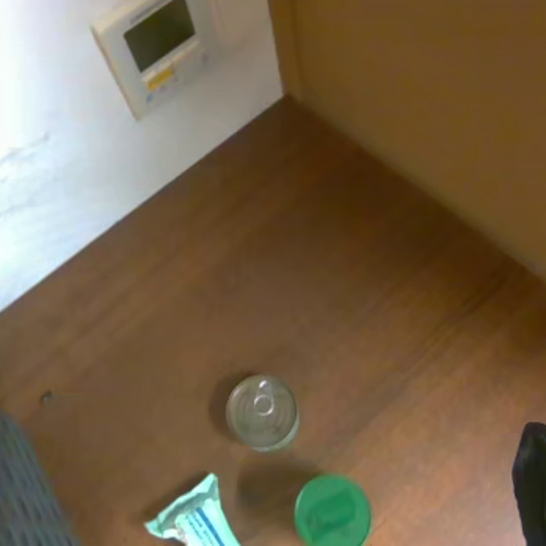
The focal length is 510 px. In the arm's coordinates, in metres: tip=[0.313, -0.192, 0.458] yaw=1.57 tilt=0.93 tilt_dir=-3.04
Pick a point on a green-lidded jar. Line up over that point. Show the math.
Green-lidded jar: at (333, 513)
Spot straight below the gripper: (322, 516)
Error right in the image: about 0.010 m
Error up in the image: about 0.002 m
Image right, in the arm's axes = (cos(yaw), sin(yaw)) = (cos(1.57), sin(1.57)) = (0.001, 1.000)
Image up, in the arm's axes = (-sin(yaw), cos(yaw)) = (-1.000, 0.001)
Move = error right * image right + error up * image up = 0.010 * (0.001, 1.000) + 0.002 * (-1.000, 0.001) = (-0.002, 0.010) m
Goal = tip + move = (0.313, -0.192) + (-0.002, 0.010) = (0.311, -0.182) m
Length of the move = sqrt((-0.002)^2 + 0.010^2) = 0.010 m
Lined up to begin with (within 0.02 m)? 0.010 < 0.02, so yes
